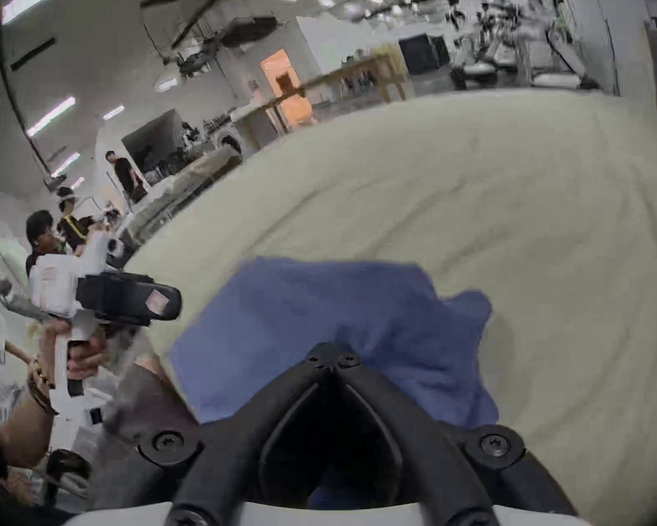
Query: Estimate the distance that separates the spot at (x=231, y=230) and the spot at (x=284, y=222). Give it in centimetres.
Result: ~13.9 cm
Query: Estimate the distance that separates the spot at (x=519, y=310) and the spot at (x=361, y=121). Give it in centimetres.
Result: ~83.5 cm
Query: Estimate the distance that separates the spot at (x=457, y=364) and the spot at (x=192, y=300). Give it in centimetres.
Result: ~33.9 cm
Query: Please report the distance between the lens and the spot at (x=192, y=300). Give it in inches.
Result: ~12.4 in
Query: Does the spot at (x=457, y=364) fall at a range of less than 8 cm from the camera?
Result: No
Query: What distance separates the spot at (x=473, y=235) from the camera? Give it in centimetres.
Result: ~19.9 cm
